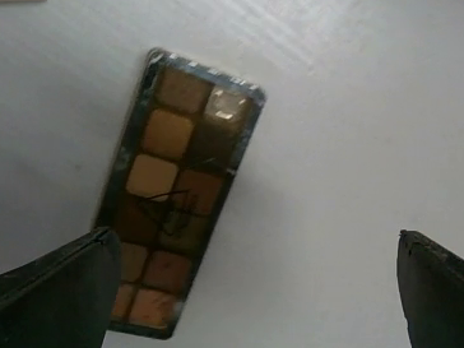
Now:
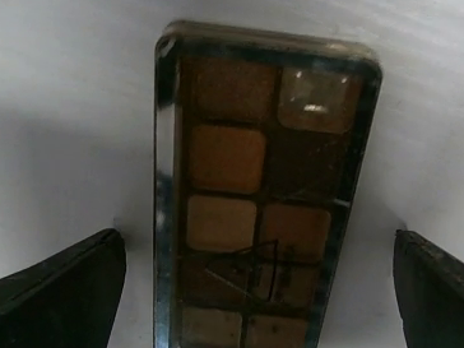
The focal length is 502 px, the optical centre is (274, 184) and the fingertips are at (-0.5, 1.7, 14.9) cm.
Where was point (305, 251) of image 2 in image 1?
[202, 204]
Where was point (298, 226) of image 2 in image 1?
[201, 186]
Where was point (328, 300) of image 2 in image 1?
[208, 243]
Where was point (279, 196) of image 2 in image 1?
[194, 164]
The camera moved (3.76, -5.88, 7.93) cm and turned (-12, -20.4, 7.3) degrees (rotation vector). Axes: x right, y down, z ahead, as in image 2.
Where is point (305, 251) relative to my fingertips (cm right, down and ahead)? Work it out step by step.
In image 1: (202, 204)
Lens distortion: small
Without the rotation = (202, 204) rotated by (12, 20.4, -7.3) degrees = (380, 94)
Disparity in y = 94 − 251 = -157 px
Pixels from centre = 94 − 184 = -90 px
Depth = (focal length × move down − pixels from centre × move ahead) ÷ disparity = (502 × (-5.88) − (-90) × 7.93) ÷ (-157) = (-2951.76 − (-713.7)) ÷ (-157) = -2238.06 ÷ (-157) = 14.3 cm
Right of the camera = (x − centre x) × depth ÷ focal length = (305 − 274) × 14.3 ÷ 502 = 0.9 cm
Down from the camera = (y − centre y) × depth ÷ focal length = (251 − 184) × 14.3 ÷ 502 = 1.9 cm
From the fingertips = (right, down, depth) − fingertips = (0.9, 1.9, 14.3) − (-0.5, 1.7, 14.9) = (1.4, 0.2, -0.6) cm
Is that point where the fingertips would close? yes
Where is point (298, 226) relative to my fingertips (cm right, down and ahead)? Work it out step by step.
In image 1: (201, 186)
Lens distortion: small
Without the rotation = (201, 186) rotated by (12, 20.4, -7.3) degrees = (376, 76)
Disparity in y = 76 − 226 = -150 px
Pixels from centre = 76 − 184 = -108 px
Depth = (focal length × move down − pixels from centre × move ahead) ÷ disparity = (502 × (-5.88) − (-108) × 7.93) ÷ (-150) = (-2951.76 − (-856.44)) ÷ (-150) = -2095.32 ÷ (-150) = 14.0 cm
Right of the camera = (x − centre x) × depth ÷ focal length = (298 − 274) × 14.0 ÷ 502 = 0.7 cm
Down from the camera = (y − centre y) × depth ÷ focal length = (226 − 184) × 14.0 ÷ 502 = 1.2 cm
From the fingertips = (right, down, depth) − fingertips = (0.7, 1.2, 14.0) − (-0.5, 1.7, 14.9) = (1.2, -0.5, -0.9) cm
Is that point where the fingertips would close? maybe
